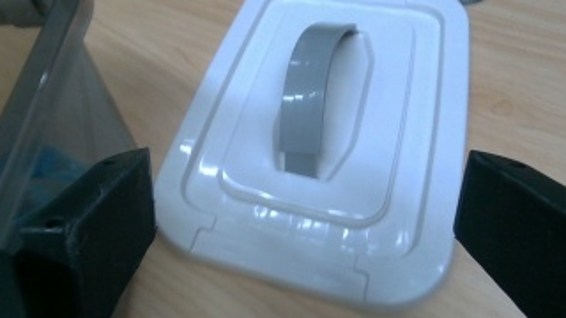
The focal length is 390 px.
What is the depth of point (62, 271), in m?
0.065
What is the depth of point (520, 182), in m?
0.078
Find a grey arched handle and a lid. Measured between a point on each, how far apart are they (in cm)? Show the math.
Grey arched handle: pixel (301, 106), depth ≈ 21.2 cm
Lid: pixel (306, 184), depth ≈ 22.1 cm
Difference in the image plane ≈ 4.4 cm
Depth difference = 22.1 - 21.2 = 0.9 cm
Straight-line distance = √(difference in the image plane² + depth difference²) = √(4.4² + 0.9²) = 4.5 cm
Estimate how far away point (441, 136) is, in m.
0.228
